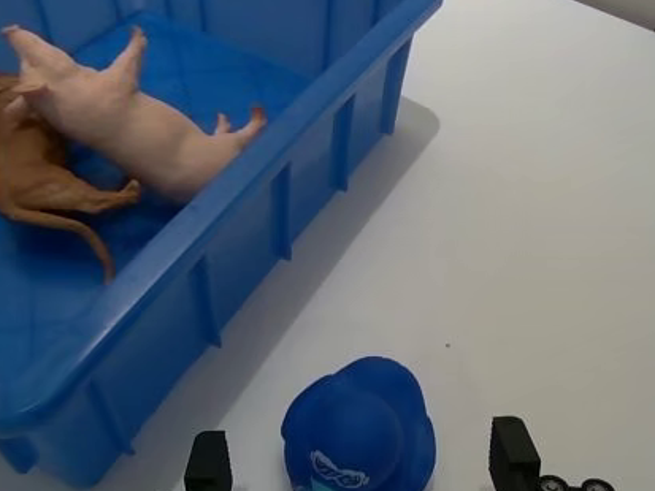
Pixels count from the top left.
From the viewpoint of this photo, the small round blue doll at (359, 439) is 166 millimeters away.
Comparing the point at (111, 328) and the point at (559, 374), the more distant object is the point at (559, 374).
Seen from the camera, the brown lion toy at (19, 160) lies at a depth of 227 millimeters.
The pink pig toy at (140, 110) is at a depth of 229 millimeters.
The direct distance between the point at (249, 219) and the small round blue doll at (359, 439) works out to 79 millimeters.
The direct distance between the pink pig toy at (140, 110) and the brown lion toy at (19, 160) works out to 47 millimeters.
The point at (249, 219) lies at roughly 204 millimeters from the camera.
